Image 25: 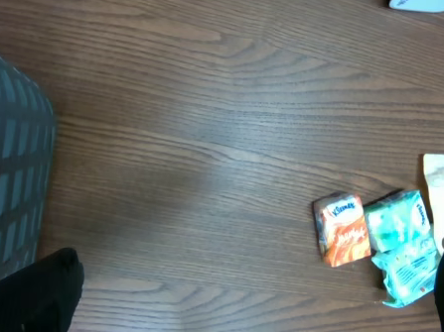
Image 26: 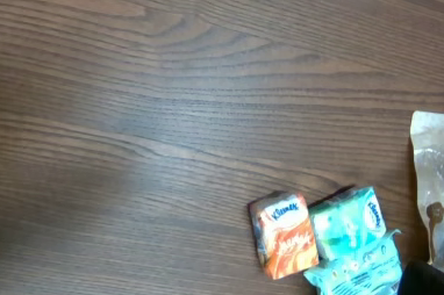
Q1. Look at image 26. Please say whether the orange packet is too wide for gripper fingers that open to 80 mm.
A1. No

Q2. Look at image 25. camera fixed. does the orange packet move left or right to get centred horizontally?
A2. Left

